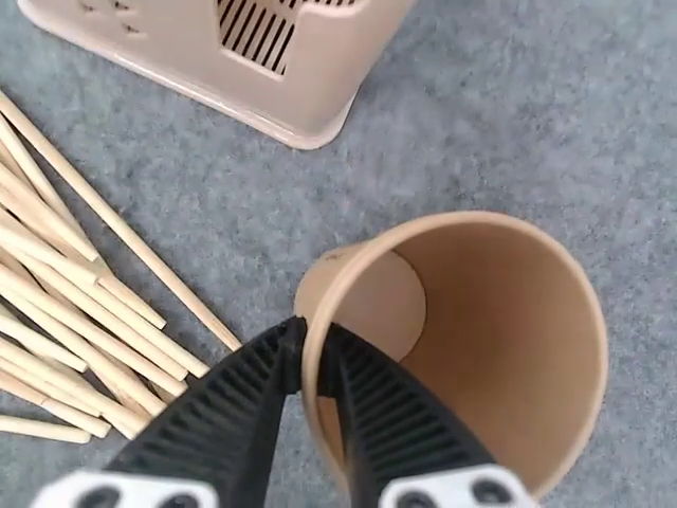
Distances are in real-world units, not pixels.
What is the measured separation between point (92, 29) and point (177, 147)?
52mm

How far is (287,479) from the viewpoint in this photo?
210mm

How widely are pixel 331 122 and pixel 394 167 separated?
0.036 metres

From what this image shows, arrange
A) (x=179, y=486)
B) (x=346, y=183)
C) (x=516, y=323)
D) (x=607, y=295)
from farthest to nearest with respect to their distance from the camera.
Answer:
(x=607, y=295), (x=346, y=183), (x=516, y=323), (x=179, y=486)

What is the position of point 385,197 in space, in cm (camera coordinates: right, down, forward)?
(1.7, -2.7, 22.4)

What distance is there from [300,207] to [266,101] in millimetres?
50

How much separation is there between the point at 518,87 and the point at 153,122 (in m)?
0.175

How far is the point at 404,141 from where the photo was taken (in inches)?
8.93

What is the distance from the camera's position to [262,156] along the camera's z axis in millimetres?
213

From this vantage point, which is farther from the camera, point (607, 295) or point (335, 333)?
point (607, 295)

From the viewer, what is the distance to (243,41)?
0.175m

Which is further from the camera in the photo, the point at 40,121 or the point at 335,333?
the point at 40,121

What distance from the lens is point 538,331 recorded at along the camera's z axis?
0.150m

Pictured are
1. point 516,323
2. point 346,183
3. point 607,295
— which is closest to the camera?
point 516,323

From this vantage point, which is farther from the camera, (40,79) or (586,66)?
(586,66)

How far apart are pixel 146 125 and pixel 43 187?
4.7 centimetres

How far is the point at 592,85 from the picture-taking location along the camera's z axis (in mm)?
251

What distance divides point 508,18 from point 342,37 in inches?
6.31

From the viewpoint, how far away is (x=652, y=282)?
253 millimetres

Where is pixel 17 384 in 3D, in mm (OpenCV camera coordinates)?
(-125, 49, 181)

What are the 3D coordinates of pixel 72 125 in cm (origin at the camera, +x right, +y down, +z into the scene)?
(-11.3, -5.3, 19.6)

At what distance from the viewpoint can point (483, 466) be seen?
82 millimetres

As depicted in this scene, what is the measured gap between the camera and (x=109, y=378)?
188mm
